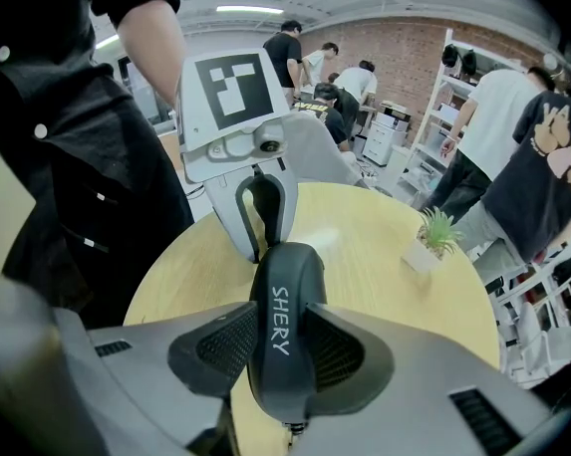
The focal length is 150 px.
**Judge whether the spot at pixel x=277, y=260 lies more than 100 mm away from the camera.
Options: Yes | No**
Yes

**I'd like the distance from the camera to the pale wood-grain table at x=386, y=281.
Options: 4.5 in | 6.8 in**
6.8 in

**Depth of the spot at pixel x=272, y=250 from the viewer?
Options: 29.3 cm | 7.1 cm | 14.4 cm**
14.4 cm

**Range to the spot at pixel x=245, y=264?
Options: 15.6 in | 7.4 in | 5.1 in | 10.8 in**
7.4 in

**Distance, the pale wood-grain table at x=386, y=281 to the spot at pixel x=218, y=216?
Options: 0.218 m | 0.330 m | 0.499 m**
0.218 m

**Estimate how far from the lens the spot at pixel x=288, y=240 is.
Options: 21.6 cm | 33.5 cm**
21.6 cm

